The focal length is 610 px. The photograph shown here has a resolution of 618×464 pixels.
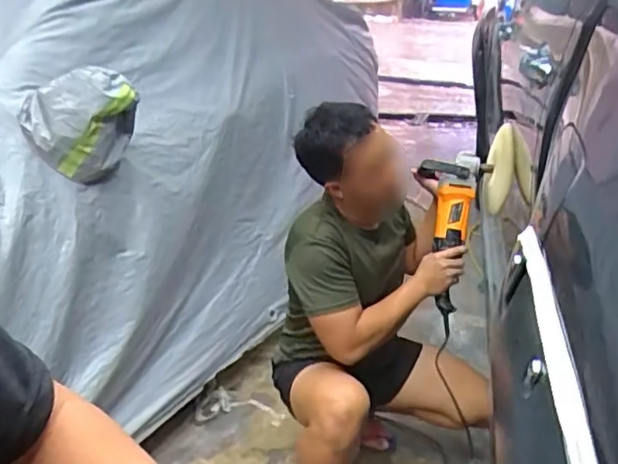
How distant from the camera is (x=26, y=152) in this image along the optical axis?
137.2 centimetres

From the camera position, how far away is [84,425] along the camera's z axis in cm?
36.7

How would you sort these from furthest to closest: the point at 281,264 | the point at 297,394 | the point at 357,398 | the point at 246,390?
1. the point at 281,264
2. the point at 246,390
3. the point at 297,394
4. the point at 357,398

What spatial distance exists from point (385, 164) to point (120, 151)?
655 mm

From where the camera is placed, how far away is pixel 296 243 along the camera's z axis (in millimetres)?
1342

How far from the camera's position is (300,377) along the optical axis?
4.549 ft

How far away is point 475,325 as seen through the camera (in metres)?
2.258

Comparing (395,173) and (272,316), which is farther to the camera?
(272,316)

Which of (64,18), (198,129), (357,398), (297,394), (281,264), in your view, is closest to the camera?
(357,398)

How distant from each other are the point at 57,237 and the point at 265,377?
94.1 centimetres

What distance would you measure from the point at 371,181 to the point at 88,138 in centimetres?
64.8

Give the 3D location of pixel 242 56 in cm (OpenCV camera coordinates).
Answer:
(-23.3, -61.4, 212.1)

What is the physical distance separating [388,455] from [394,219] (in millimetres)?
709

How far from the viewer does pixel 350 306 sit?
1.347m

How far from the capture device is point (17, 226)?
1326 millimetres

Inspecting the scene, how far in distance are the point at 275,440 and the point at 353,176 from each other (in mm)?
932

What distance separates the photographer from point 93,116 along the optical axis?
136.0cm

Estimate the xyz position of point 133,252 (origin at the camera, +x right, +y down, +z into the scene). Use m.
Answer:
(-0.450, 0.053, 1.558)

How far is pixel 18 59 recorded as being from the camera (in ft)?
4.835

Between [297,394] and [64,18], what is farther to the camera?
[64,18]

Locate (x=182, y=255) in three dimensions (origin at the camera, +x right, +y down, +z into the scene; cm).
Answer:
(-35.2, 6.6, 169.1)

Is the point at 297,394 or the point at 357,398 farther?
the point at 297,394

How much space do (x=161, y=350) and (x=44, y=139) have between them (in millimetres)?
635
